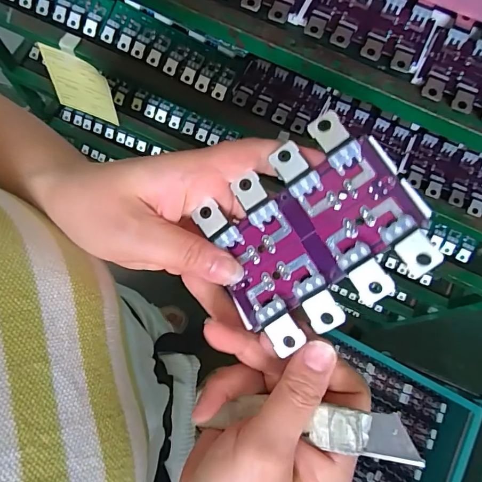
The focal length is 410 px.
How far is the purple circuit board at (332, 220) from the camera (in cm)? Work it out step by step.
Edges: (240, 317), (427, 203)
Actual size: about 11.1 cm
Size in pixels = sqrt((427 - 240)^2 + (317 - 203)^2) = 219 px
Distance = focal length * actual size / size in pixels = 410 * 11.1 / 219 = 20.8 cm
